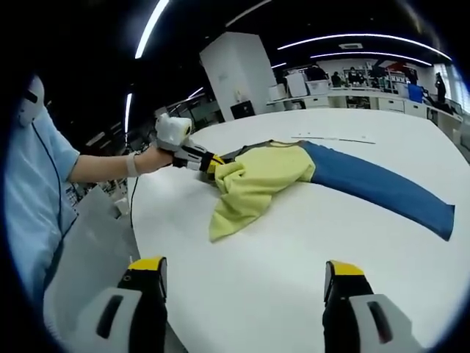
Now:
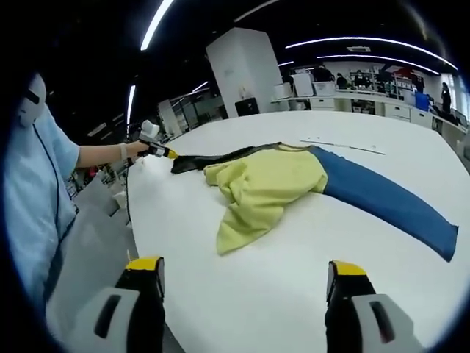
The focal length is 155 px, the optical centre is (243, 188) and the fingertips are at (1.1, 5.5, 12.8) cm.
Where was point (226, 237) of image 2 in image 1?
[218, 225]
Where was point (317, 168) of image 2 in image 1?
[305, 159]
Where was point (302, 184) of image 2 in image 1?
[289, 174]
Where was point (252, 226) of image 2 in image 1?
[241, 214]
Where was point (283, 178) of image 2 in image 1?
[272, 170]
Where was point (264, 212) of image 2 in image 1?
[252, 200]
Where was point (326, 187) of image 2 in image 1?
[313, 176]
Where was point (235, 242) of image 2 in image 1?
[226, 230]
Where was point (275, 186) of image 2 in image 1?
[263, 176]
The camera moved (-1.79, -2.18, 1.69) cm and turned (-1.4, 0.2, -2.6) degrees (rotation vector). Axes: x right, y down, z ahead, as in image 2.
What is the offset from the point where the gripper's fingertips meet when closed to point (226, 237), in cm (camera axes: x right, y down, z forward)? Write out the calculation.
Match in image 1: (218, 225)
Lens distortion: too large to triangulate
Depth by eye ~ 22.5 cm
Right of the camera ~ -2.5 cm
Down from the camera ~ 7.5 cm
Offset = (right, down, depth) - fingertips = (-2.5, 7.5, 22.5) - (1.1, 5.5, 12.8) = (-3.6, 2.0, 9.7) cm
If I closed now, would that point be between the fingertips? no
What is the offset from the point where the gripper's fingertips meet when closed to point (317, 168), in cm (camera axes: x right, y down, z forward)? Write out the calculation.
Match in image 1: (305, 159)
Lens distortion: too large to triangulate
Depth by eye ~ 30.3 cm
Right of the camera ~ 15.9 cm
Down from the camera ~ -4.3 cm
Offset = (right, down, depth) - fingertips = (15.9, -4.3, 30.3) - (1.1, 5.5, 12.8) = (14.8, -9.8, 17.5) cm
If I closed now, would that point be between the fingertips? no
